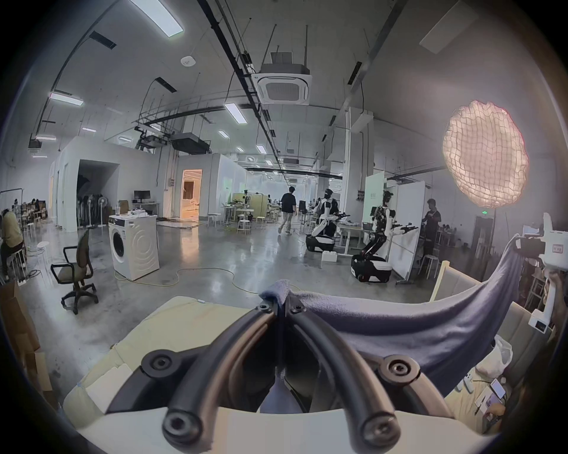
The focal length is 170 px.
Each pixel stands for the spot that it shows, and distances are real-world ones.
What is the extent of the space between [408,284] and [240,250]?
3.498 meters

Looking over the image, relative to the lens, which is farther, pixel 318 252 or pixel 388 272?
pixel 318 252

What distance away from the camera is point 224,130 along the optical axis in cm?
667.3

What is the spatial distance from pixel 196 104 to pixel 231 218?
5.136m

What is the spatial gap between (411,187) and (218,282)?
141.06 inches

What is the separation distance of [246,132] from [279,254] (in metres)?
6.005

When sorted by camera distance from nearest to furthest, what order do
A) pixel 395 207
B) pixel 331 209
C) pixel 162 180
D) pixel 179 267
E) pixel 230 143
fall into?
pixel 179 267 < pixel 395 207 < pixel 331 209 < pixel 162 180 < pixel 230 143

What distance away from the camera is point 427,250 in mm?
3173

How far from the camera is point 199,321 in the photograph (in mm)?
759

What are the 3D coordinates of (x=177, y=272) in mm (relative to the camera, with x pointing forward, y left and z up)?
(2171, 1631, -686)

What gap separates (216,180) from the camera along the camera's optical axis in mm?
6502

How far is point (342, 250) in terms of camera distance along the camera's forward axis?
13.558ft

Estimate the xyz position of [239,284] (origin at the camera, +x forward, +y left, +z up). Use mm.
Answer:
(2180, 621, -788)

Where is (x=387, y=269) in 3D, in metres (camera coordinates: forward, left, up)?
(2.400, -1.707, -0.697)

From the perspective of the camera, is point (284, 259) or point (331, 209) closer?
point (284, 259)

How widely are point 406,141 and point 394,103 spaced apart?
9.249ft

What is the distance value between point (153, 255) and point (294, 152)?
7.698 meters

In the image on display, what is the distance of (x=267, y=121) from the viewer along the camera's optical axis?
6795 mm

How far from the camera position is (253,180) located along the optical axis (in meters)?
7.444

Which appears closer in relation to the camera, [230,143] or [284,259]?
[284,259]

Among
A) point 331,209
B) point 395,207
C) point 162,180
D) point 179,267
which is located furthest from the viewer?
point 162,180

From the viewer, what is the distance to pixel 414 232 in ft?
7.590

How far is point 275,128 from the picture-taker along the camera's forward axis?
7.250 m
